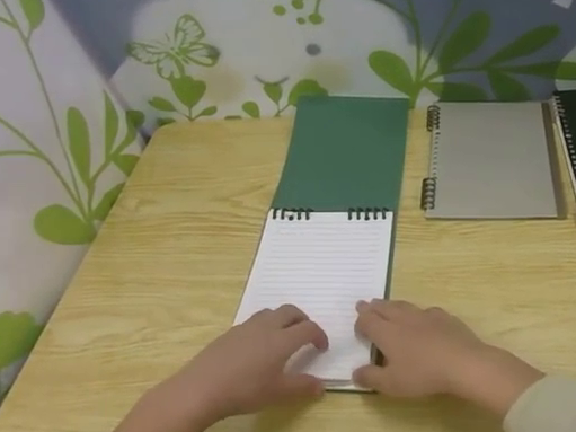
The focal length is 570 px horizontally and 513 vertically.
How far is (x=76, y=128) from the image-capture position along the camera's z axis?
0.685m

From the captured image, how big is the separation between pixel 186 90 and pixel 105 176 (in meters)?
0.165

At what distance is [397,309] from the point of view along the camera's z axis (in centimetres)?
48.2

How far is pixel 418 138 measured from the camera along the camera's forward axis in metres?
0.683

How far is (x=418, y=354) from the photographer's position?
42.0cm

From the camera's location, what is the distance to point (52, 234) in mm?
653

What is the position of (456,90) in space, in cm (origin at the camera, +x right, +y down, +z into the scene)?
(21.6, -18.0, 70.1)

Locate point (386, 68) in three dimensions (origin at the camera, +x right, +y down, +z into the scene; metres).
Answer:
(0.121, -0.205, 0.688)

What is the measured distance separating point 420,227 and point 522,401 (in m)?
0.267

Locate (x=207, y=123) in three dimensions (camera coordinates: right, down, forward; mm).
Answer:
(-111, -145, 827)

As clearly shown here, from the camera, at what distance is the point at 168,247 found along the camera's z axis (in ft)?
2.259

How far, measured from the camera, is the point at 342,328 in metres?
0.537

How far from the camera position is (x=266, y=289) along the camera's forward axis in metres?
0.597

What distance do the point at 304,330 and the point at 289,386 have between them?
5.3cm

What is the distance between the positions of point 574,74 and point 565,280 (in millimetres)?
306

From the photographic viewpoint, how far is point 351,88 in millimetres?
733

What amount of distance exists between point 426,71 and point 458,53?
4.8 centimetres
